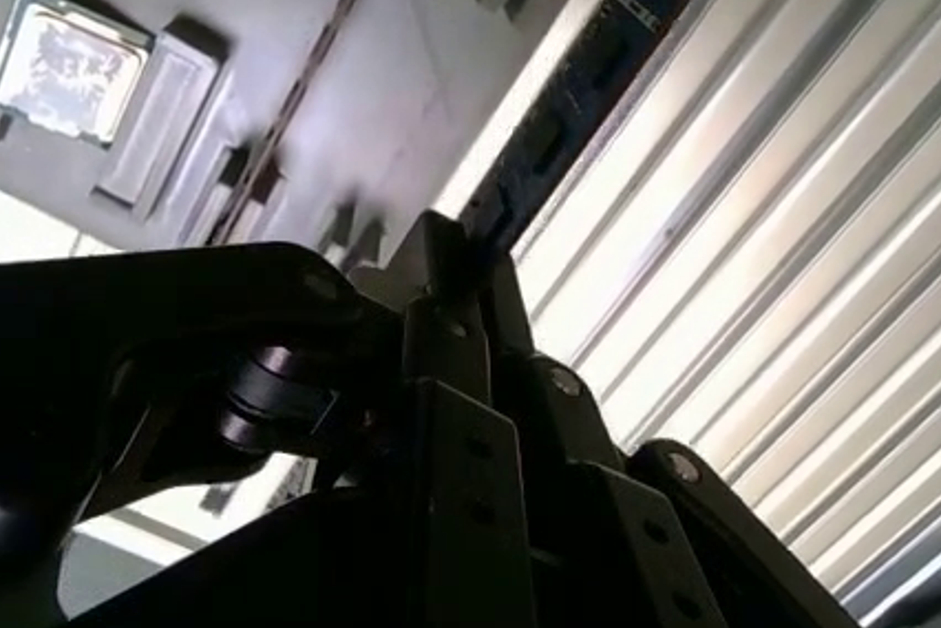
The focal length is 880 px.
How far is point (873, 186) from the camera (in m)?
0.264
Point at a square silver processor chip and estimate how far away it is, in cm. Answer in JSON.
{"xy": [67, 69], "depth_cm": 23.5}
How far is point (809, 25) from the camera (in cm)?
24.1
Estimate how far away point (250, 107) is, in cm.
24.8
